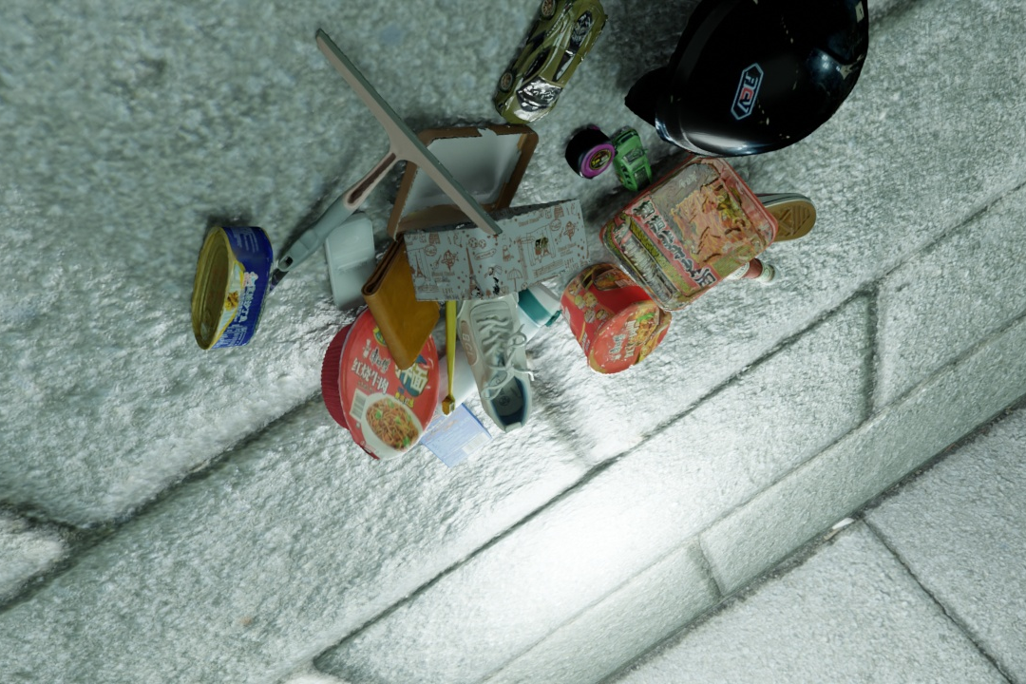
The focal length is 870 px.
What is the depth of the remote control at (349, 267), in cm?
99.8
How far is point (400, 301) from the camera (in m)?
1.013
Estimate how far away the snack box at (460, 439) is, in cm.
132.4
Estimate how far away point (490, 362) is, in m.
1.065
